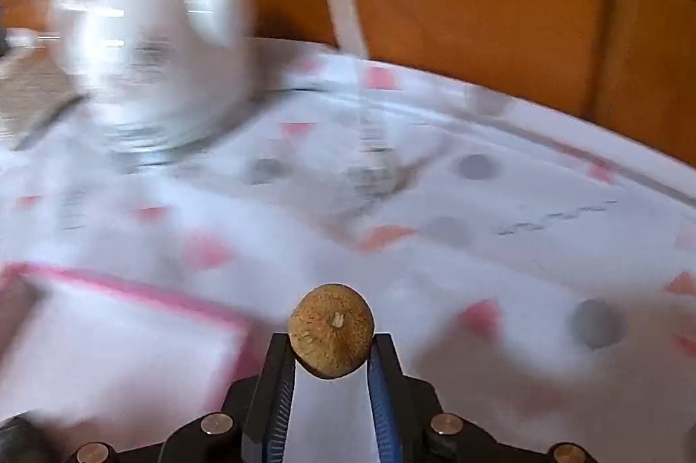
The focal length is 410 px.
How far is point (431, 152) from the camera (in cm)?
28.7
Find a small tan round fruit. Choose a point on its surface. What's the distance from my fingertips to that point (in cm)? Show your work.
Where the fingertips would meet: pixel (332, 348), depth ≈ 12.9 cm
Small tan round fruit: pixel (332, 328), depth ≈ 11.6 cm
Ahead = object depth - fingertip depth = 11.6 - 12.9 = -1.3 cm
Right of the fingertips ≈ 0.0 cm
Down from the fingertips ≈ -1.0 cm
Distance = √(ahead² + right² + down²) = √((-1.3)² + 0.0² + (-1.0)²) = 1.6 cm
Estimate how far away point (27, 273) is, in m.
0.228
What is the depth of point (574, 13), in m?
0.219
